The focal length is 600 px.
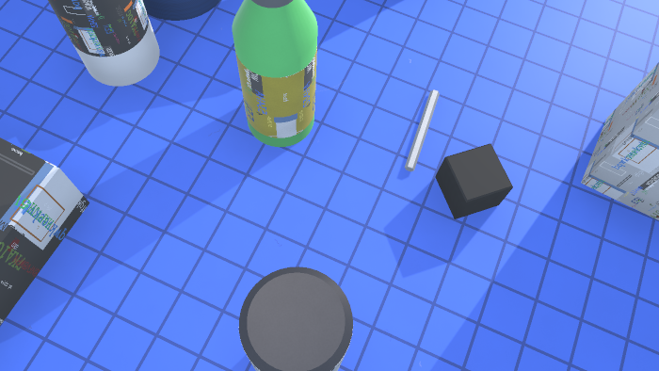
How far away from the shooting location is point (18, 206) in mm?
367

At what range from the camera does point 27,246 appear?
386 millimetres

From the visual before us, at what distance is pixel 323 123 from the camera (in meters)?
0.470

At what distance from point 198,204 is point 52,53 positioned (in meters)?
0.185

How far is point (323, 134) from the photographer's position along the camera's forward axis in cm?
46.6

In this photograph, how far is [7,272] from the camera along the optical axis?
37.8cm

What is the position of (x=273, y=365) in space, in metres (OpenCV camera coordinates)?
(-0.025, 0.080, 0.267)

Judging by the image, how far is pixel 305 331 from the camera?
274 mm

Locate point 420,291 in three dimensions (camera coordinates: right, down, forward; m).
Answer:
(0.063, 0.074, 0.420)

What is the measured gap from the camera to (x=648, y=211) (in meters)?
0.445

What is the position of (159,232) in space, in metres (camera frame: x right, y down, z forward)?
(-0.122, 0.033, 0.429)

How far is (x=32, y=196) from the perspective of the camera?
1.215ft

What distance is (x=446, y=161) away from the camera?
1.385ft

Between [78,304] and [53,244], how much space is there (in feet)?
0.150
